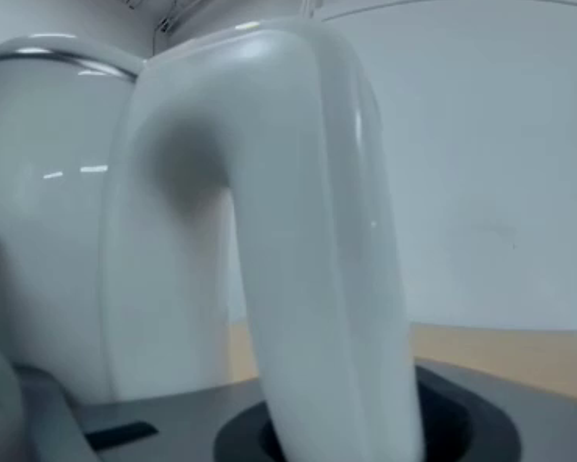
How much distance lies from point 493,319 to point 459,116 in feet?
2.164

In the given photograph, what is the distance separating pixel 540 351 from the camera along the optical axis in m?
0.280

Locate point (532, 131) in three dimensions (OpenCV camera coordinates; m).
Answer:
(0.703, -0.328, 0.428)

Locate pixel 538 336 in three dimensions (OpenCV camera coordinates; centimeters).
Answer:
(63.4, 29.0, 35.0)

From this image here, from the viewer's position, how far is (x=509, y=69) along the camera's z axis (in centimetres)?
46.9

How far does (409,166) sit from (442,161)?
107 millimetres

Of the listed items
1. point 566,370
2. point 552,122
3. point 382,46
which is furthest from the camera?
point 382,46

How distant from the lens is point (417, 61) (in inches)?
26.52

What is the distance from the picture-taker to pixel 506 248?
1.537 ft

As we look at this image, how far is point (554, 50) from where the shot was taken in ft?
1.163

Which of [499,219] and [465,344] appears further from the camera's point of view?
[499,219]

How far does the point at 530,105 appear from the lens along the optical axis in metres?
0.428

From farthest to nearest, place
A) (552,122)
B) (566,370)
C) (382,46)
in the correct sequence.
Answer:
(382,46) > (552,122) > (566,370)

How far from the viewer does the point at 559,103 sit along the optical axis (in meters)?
0.365

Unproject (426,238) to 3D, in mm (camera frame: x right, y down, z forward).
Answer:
(407, 19, 618)

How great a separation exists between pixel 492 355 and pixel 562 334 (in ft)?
0.972

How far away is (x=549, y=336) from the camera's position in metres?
0.329

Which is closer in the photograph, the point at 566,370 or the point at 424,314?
the point at 566,370

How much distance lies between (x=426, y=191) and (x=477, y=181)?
0.536ft

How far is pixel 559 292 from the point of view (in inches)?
13.94

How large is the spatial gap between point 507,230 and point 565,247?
191 mm

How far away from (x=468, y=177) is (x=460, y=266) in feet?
0.910

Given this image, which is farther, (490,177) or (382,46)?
(382,46)
